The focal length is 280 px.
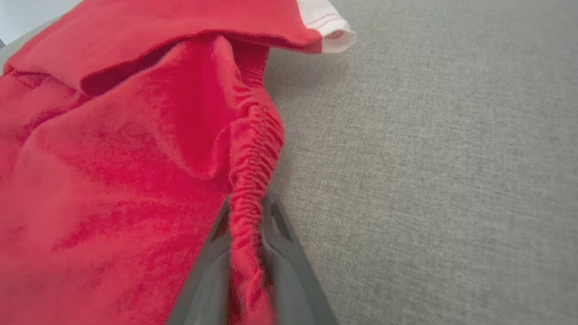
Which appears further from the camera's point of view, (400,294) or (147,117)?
(147,117)

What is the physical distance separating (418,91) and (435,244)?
8.3 centimetres

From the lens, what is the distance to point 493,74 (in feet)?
0.489

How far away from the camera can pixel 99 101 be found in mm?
115

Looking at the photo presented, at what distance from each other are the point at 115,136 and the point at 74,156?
2.3 cm

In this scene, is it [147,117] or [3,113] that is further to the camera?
[3,113]

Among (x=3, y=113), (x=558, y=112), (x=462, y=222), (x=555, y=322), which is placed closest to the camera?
(x=555, y=322)

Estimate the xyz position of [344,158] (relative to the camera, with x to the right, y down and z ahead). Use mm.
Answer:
(24, -2, 127)

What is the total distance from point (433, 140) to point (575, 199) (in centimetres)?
5.0

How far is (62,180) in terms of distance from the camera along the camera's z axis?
0.371 feet

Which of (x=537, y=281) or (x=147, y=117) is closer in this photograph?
(x=537, y=281)

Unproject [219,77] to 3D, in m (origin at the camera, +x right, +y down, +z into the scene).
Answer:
(-0.029, -0.035, 0.117)

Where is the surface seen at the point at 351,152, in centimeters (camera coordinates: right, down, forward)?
(2.8, -0.4, 12.9)

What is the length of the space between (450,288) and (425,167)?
48 mm

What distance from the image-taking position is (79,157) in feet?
0.385

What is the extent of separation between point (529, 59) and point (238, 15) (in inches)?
5.77

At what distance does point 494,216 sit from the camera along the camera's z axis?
0.101 meters

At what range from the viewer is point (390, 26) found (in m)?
0.202

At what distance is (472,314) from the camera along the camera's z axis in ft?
0.272

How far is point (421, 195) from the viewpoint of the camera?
11.0 cm

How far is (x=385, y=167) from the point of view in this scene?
121 millimetres

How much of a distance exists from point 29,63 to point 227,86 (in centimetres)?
13.9

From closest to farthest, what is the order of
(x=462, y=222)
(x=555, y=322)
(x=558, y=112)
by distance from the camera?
(x=555, y=322), (x=462, y=222), (x=558, y=112)
